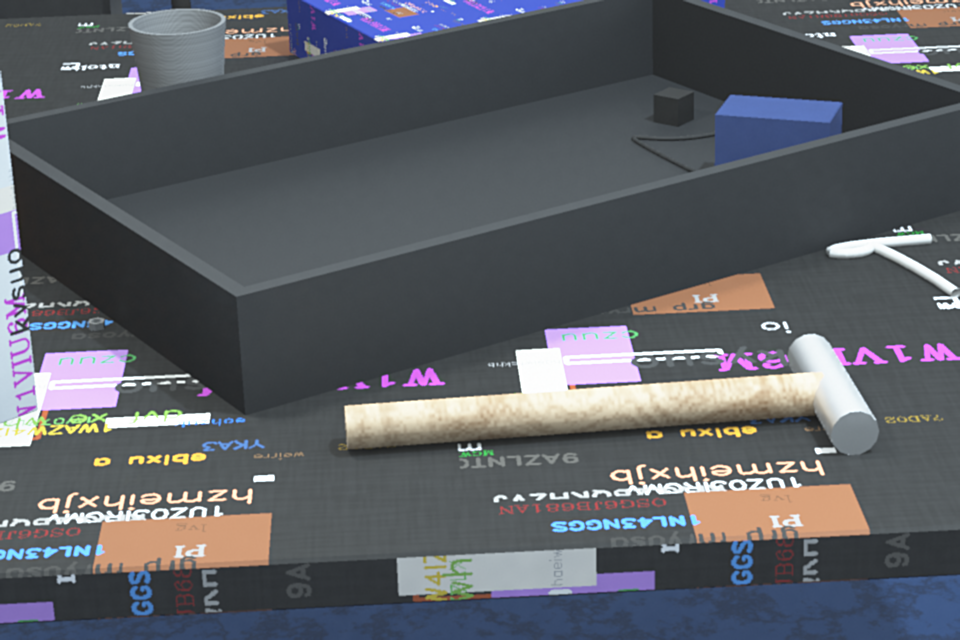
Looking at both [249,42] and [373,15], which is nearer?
[373,15]

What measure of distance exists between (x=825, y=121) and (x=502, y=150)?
268 millimetres

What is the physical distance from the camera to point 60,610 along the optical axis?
4.074 feet

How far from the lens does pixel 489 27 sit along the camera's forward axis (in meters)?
1.891

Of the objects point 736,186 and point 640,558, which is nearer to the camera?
point 640,558

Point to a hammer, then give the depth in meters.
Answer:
(633, 407), 1.353 meters

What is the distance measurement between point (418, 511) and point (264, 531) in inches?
3.26

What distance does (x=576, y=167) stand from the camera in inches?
70.27

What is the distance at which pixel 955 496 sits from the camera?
1.280 meters

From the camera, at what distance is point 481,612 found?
9.112 ft

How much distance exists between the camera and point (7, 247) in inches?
54.06

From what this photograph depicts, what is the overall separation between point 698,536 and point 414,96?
70.7cm

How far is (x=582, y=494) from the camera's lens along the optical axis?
51.00 inches

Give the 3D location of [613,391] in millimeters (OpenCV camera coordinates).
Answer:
(75, 40, 1357)

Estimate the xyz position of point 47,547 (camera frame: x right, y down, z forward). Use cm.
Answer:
(-22.7, 11.9, 125.8)

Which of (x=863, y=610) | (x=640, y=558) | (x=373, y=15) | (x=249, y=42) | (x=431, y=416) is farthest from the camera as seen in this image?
(x=863, y=610)

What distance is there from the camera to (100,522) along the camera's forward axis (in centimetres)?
128.3

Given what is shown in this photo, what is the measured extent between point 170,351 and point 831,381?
1.335 ft
